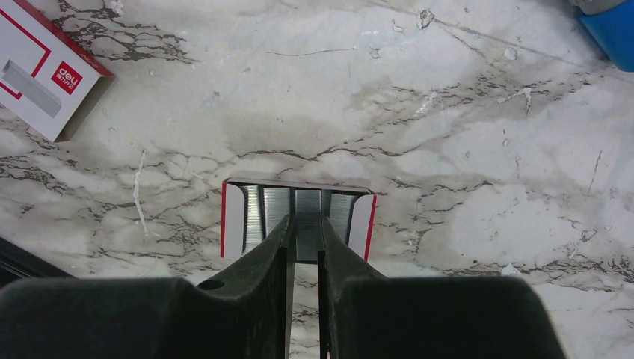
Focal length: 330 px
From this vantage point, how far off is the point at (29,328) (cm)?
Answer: 3.1 cm, roughly.
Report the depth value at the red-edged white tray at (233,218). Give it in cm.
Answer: The red-edged white tray at (233,218) sits about 15.5 cm away.
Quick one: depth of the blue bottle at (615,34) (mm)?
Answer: 123 mm from the camera.
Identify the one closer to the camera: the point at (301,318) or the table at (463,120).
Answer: The table at (463,120) is the nearer one.
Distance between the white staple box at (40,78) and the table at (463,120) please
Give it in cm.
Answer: Roughly 18.5 cm in a straight line.
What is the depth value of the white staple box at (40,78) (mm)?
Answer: That's 134 mm.
